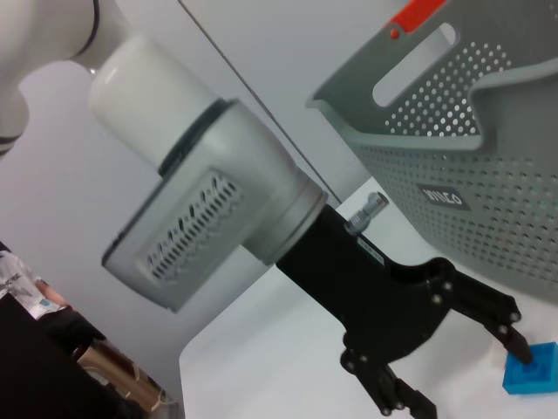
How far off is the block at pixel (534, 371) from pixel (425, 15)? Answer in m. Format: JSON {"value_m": 0.360}
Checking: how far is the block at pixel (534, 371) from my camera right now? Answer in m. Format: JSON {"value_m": 0.331}
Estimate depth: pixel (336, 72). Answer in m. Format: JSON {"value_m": 0.517}
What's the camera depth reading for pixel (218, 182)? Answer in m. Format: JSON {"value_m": 0.276}
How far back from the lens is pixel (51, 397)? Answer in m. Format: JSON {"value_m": 0.666}
